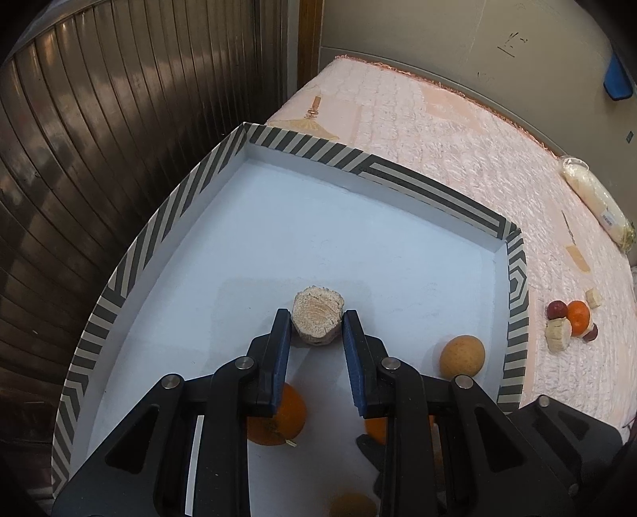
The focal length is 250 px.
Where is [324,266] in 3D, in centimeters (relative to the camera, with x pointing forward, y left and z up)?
(14.6, -0.6, -0.4)

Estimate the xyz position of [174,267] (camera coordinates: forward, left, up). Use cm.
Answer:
(13.7, 8.9, -0.5)

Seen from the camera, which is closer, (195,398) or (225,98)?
(195,398)

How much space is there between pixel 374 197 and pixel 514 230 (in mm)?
112

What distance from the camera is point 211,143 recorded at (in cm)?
34.9

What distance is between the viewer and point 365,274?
146 mm

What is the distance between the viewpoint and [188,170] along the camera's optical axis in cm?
31.9

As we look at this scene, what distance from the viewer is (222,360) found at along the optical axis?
0.380ft

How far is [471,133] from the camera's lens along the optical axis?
26.1 centimetres

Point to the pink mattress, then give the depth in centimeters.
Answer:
(458, 138), 24.6 centimeters

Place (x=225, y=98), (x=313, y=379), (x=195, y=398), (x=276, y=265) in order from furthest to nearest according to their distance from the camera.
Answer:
(x=225, y=98) > (x=276, y=265) > (x=313, y=379) > (x=195, y=398)

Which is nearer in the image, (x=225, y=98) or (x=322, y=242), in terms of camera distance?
(x=322, y=242)

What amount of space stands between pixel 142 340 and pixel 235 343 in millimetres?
60

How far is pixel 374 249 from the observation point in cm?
15.4

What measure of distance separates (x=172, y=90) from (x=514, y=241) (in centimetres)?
38.9

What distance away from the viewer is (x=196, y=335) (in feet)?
0.40

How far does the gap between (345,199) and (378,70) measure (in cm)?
36.6

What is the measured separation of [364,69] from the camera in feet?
1.10

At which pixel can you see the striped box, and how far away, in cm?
(470, 200), 13.9 cm
